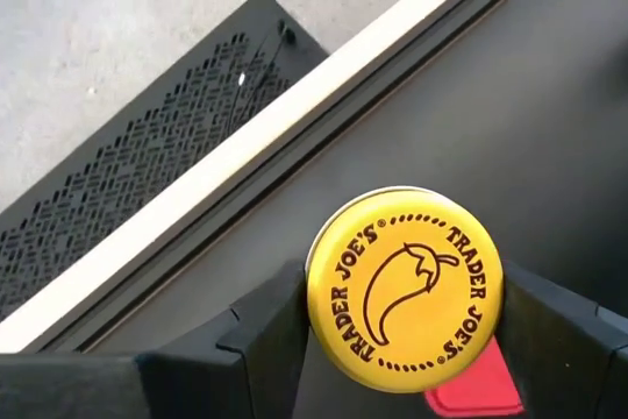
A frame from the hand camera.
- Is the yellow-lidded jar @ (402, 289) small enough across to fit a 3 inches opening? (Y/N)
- Y
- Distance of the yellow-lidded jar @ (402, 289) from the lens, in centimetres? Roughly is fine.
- I'd estimate 9 centimetres.
